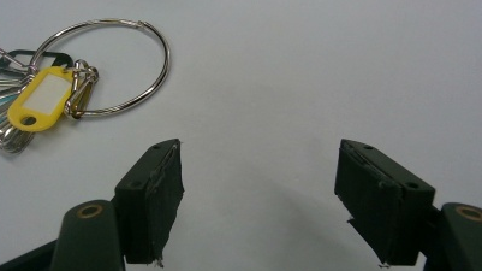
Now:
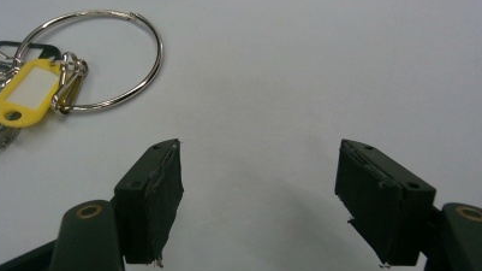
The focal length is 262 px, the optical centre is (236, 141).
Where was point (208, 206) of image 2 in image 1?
[214, 207]
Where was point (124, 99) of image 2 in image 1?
[133, 104]
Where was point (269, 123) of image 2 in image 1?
[273, 127]
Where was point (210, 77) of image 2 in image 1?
[216, 82]
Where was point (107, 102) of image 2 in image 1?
[117, 107]
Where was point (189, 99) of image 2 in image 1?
[195, 104]
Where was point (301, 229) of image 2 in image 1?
[304, 230]
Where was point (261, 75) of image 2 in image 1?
[265, 80]
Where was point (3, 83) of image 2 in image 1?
[18, 90]
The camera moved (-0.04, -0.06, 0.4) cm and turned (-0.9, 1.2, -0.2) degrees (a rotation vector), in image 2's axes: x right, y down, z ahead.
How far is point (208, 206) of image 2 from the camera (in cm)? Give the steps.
Match in image 1: (214, 207)
Lens distortion: small
With the camera's turn undone = (214, 207) rotated by (0.9, -1.2, 0.2) degrees = (208, 203)
Disparity in y = 203 - 206 = -3 px, too small to triangulate
Estimated depth: about 12.4 cm
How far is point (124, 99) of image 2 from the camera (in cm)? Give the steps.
Match in image 1: (133, 104)
Lens distortion: small
With the camera's turn undone = (133, 104) rotated by (0.9, -1.2, 0.2) degrees = (126, 99)
Disparity in x = 126 - 124 = 2 px, too small to triangulate
Estimated depth: about 15.0 cm
